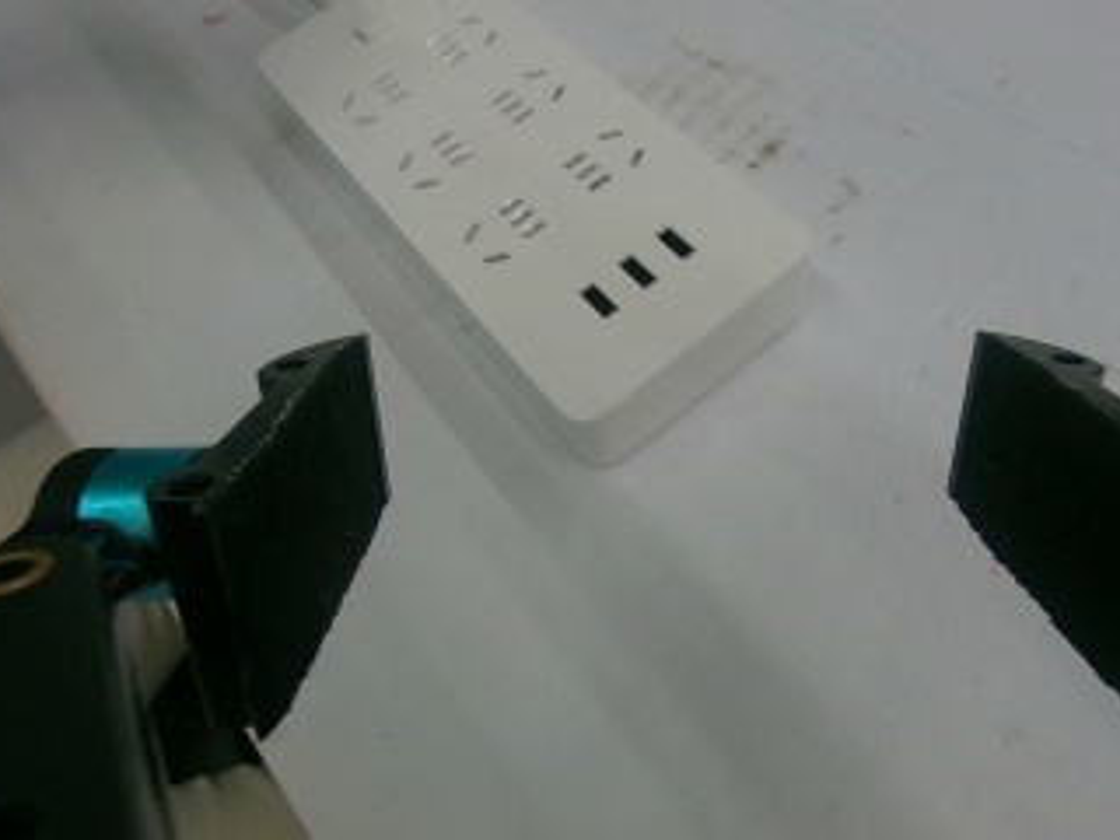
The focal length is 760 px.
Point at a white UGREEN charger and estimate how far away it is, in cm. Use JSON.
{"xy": [617, 257], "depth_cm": 21.5}
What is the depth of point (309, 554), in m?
0.088
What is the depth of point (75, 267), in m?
0.295
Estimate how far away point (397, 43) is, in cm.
27.6
